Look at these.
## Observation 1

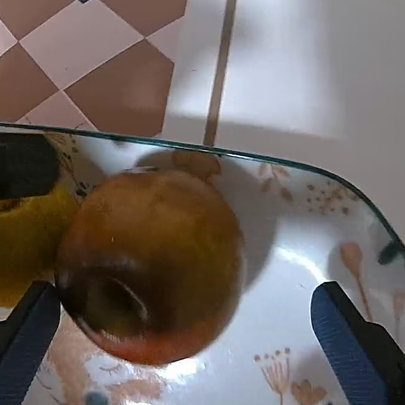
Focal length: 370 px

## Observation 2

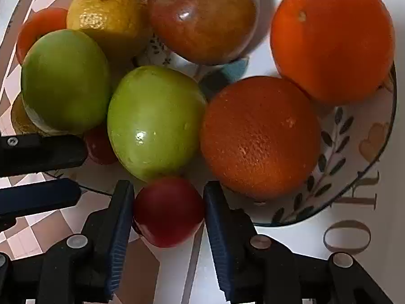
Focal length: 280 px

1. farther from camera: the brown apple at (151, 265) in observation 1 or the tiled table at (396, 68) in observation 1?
The tiled table
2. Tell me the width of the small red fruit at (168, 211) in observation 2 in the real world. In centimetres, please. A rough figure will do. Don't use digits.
Three centimetres
